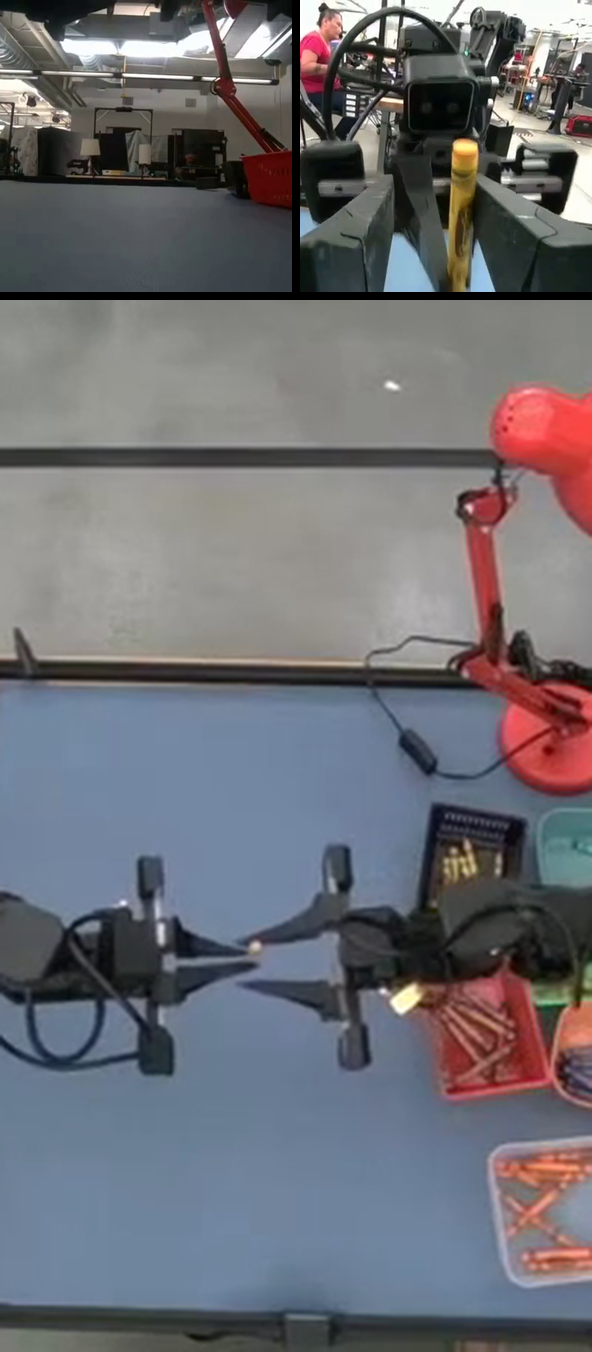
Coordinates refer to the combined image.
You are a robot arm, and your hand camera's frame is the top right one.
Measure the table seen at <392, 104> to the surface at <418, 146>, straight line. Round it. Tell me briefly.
Going straight from the table seen at <392, 104> to the surface at <418, 146> covers 160 cm.
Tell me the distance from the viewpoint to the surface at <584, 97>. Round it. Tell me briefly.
The surface at <584, 97> appears at a camera distance of 529 cm.
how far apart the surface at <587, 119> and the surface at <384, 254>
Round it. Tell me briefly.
As the crow flies, the surface at <587, 119> to the surface at <384, 254> is 547 cm.
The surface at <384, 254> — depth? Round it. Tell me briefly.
The estimated depth of the surface at <384, 254> from the camera is 9 cm.
